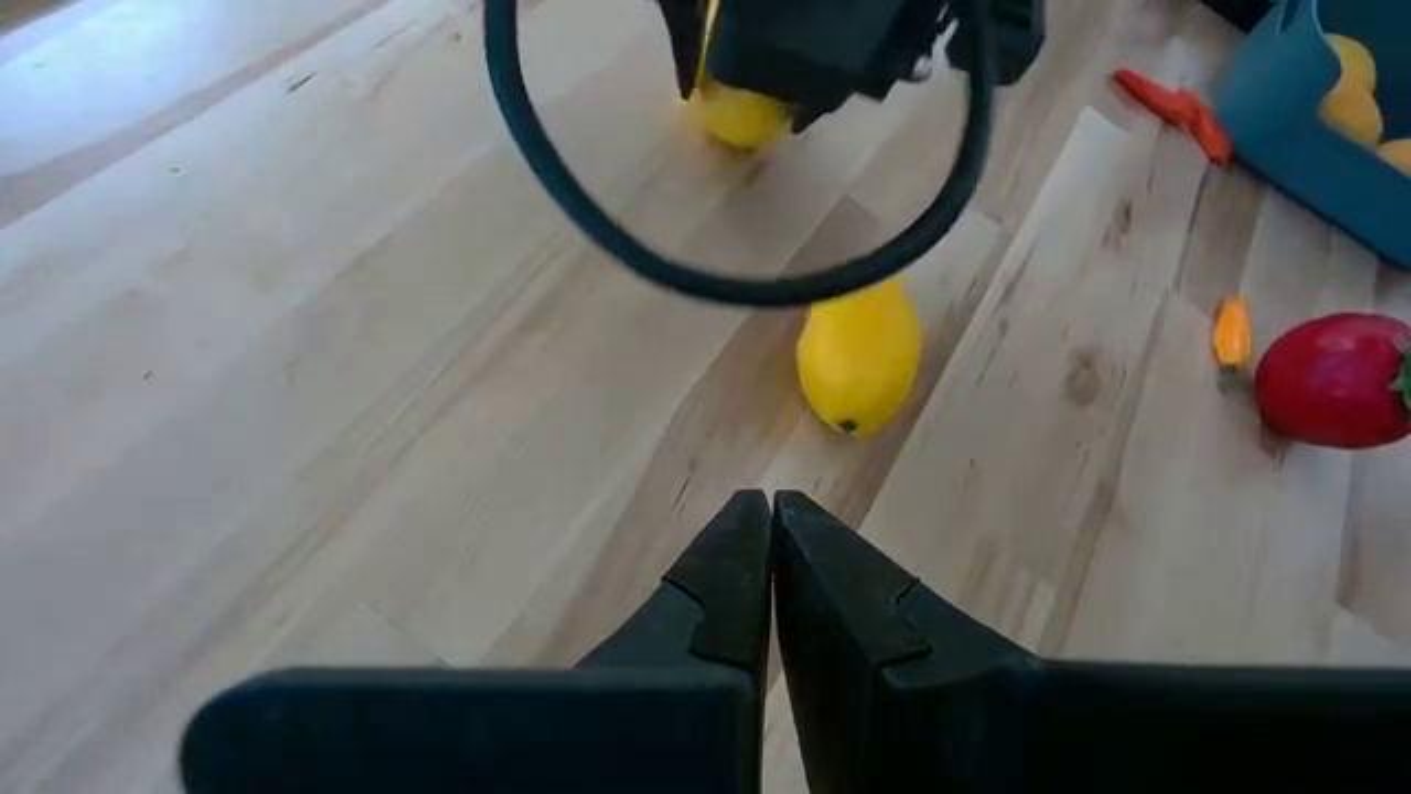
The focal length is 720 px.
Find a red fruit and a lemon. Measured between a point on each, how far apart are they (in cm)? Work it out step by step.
Red fruit: pixel (1334, 367), depth ≈ 33.5 cm
Lemon: pixel (860, 340), depth ≈ 26.8 cm
Difference across the image ≈ 24.1 cm
Depth difference = 33.5 - 26.8 = 6.7 cm
Straight-line distance = √(difference across the image² + depth difference²) = √(24.1² + 6.7²) = 25.0 cm
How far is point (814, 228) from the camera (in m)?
0.34
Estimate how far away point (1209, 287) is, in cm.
40.9
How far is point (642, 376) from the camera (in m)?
0.29
